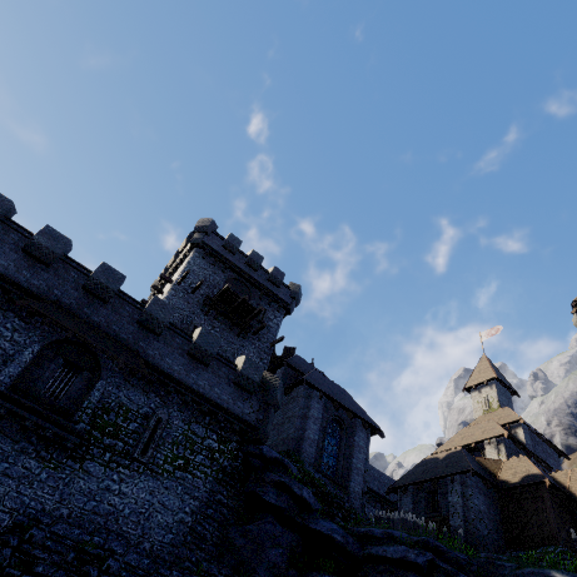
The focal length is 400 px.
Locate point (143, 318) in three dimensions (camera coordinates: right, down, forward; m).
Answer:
(-7.36, 1.59, 19.76)

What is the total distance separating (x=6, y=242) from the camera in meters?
17.9

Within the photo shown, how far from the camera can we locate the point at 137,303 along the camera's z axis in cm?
2052

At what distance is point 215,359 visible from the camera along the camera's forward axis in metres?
21.6

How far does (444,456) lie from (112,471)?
24.1 meters

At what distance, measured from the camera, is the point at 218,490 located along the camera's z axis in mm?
18008

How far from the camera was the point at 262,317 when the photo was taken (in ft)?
112

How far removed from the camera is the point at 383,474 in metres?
42.3

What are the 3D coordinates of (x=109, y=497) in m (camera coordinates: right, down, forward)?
(-7.26, 8.48, 15.19)

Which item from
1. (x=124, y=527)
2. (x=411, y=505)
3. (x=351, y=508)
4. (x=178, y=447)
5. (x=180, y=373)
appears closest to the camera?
(x=124, y=527)

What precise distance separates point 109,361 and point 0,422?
493 centimetres

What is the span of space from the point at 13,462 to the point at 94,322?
6.70 m

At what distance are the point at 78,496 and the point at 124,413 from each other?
376 centimetres

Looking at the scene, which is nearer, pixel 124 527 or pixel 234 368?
pixel 124 527

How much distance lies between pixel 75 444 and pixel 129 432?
232 cm

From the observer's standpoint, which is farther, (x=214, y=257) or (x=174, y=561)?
(x=214, y=257)

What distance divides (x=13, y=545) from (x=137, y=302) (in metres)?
11.4

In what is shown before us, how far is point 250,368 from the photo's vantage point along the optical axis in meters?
22.1

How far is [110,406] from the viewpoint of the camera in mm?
17169

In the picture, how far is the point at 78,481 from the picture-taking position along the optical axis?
48.7 feet

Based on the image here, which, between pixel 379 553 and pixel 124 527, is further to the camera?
pixel 379 553

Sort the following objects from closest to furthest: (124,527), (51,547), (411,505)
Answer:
1. (51,547)
2. (124,527)
3. (411,505)

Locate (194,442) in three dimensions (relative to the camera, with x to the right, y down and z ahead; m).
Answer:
(-4.60, 7.54, 18.68)
